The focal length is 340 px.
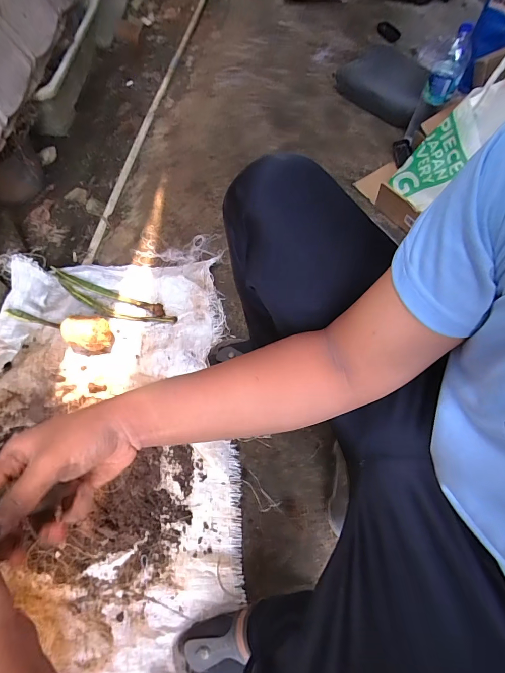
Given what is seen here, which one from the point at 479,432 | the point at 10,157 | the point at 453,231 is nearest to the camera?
the point at 453,231

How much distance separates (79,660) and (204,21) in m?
1.917

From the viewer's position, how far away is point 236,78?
3.886 feet

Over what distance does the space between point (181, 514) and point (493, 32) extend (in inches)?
58.22

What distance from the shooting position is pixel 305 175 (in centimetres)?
38.8

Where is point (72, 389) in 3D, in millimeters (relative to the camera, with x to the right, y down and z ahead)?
(-397, 116, 759)

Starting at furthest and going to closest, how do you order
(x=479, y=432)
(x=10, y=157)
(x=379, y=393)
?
1. (x=10, y=157)
2. (x=379, y=393)
3. (x=479, y=432)

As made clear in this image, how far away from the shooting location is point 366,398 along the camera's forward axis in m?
0.384

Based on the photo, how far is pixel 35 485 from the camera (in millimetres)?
264

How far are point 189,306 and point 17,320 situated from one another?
1.305 feet

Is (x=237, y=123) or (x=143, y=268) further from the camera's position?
(x=237, y=123)

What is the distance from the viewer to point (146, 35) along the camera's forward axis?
1251mm

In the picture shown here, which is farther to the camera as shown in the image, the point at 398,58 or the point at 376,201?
the point at 398,58

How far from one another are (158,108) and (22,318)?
2.615 ft

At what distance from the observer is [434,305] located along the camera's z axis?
0.281 m

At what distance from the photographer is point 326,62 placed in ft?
3.945

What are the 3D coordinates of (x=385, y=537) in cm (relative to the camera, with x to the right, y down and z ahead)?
(14.1, 21.4, 36.6)

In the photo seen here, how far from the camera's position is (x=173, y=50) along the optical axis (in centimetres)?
126.5

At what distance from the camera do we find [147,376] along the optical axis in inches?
30.38

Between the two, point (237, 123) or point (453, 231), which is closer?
point (453, 231)

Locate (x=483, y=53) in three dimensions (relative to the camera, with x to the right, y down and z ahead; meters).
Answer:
(0.658, -0.809, 0.982)

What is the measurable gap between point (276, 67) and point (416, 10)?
0.628 meters

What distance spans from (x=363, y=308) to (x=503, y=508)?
197 millimetres
